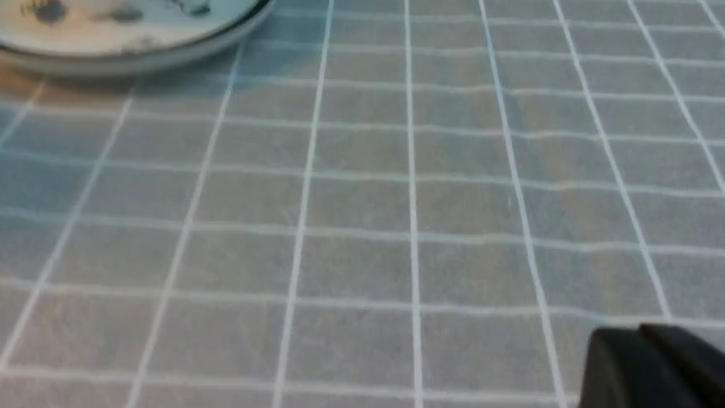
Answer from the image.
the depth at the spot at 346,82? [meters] 0.384
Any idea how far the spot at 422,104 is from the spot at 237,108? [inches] 3.6
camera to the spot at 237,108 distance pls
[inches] 14.3
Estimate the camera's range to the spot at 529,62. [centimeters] 40.3
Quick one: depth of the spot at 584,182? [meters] 0.334
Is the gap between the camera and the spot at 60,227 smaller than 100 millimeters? No.
